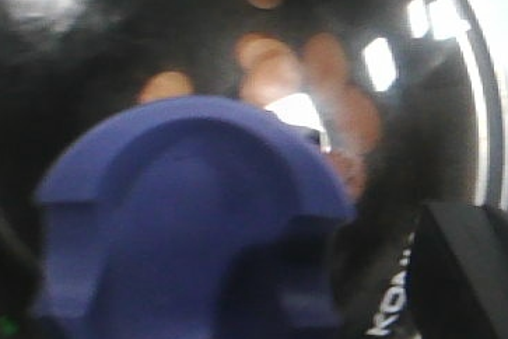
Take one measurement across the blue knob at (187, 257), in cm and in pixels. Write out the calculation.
Actual size ≈ 5.0 cm
Endpoints: (44, 254), (326, 261)
Size in pixels = √((326 − 44)² + (261 − 254)²) = 282 px
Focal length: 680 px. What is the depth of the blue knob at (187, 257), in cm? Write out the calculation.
Distance from the camera = focal length × actual size / size in pixels = 680 × 5.0 / 282 = 12.1 cm
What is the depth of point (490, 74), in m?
0.18
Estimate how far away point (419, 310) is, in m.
0.10
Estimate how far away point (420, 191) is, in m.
0.22
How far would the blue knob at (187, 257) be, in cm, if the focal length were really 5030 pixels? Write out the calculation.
Distance from the camera = focal length × actual size / size in pixels = 5030 × 5.0 / 282 = 89.2 cm
